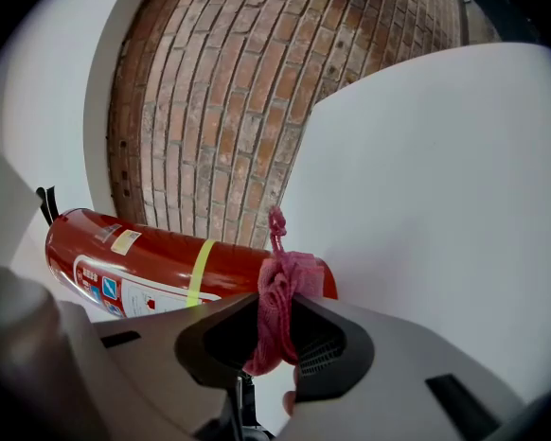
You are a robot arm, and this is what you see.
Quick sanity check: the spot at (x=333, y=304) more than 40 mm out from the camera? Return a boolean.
True
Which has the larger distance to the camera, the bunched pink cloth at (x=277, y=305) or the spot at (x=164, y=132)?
The spot at (x=164, y=132).
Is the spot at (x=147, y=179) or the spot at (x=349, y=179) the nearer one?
The spot at (x=349, y=179).
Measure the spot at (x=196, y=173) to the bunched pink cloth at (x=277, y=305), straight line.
483 mm.
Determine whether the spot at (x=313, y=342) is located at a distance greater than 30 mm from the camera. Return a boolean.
True
